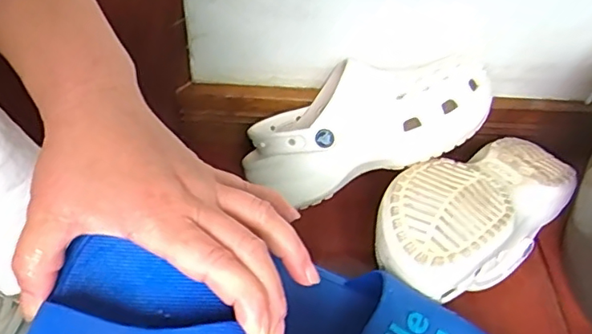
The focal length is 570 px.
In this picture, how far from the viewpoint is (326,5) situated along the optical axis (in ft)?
1.644

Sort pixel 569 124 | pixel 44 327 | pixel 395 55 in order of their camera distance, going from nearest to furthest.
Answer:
pixel 44 327 < pixel 395 55 < pixel 569 124

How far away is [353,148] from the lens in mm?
489

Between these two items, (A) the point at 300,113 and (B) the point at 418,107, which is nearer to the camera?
(B) the point at 418,107

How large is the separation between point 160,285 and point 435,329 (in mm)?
209

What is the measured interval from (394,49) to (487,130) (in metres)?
0.147

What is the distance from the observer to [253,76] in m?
0.575

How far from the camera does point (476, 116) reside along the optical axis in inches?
19.46

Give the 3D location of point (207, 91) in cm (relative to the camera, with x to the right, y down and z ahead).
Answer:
(-9.0, -7.7, 57.9)

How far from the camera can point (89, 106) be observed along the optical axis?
259 millimetres

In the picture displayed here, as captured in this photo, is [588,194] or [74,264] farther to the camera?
[588,194]

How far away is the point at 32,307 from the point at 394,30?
0.374 m

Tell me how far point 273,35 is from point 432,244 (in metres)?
0.245

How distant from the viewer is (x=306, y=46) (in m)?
0.546

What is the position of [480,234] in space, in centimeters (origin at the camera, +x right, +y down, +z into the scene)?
(13.9, 5.0, 42.8)

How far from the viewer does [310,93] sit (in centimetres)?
58.6

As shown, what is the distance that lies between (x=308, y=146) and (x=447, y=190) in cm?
12.2

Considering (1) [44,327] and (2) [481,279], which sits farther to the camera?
(2) [481,279]

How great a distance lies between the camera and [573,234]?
1.762ft

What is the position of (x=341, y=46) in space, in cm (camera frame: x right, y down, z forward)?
(4.4, -11.6, 54.6)

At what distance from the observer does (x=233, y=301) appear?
23.8 cm

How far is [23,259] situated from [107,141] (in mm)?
62

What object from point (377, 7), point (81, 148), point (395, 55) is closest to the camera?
point (81, 148)
